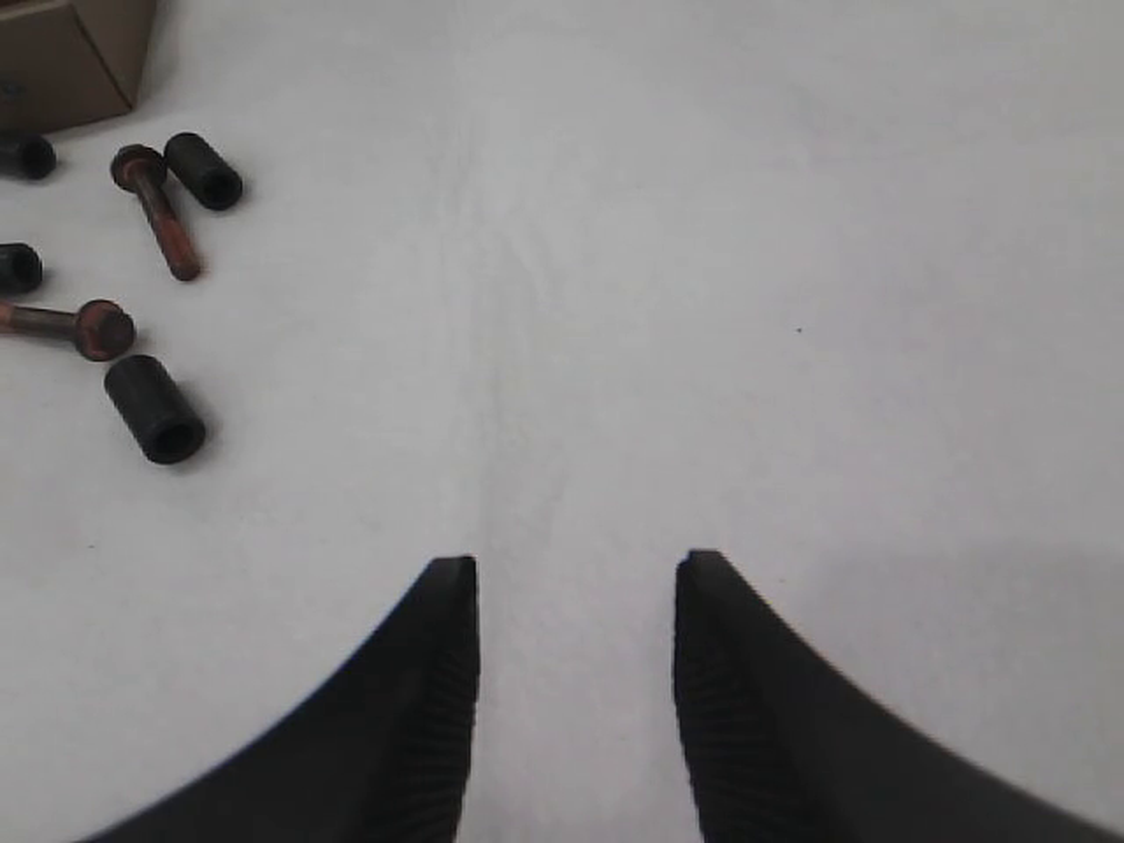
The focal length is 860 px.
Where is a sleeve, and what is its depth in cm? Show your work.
Position in the image: (155, 410)
Edge pixels: (125, 356), (186, 459)
Size in the image = sqrt((186 - 125)^2 + (459 - 356)^2) = 120 px
True size ≈ 3.8 cm
Depth = focal length * true size / size in the image = 860 * 3.8 / 120 = 27.2 cm
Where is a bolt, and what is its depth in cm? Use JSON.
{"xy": [155, 211], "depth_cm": 32.4}
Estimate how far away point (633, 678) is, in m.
0.201
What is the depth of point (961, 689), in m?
0.190
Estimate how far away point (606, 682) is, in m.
0.201
